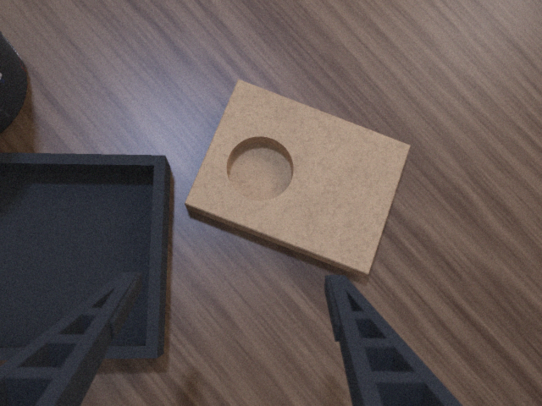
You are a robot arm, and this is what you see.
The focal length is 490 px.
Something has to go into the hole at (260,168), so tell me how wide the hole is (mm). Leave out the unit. 32
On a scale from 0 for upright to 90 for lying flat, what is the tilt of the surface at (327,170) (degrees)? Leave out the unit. 90
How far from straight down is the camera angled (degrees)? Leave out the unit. 13
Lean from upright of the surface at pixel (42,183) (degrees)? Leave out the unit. 90
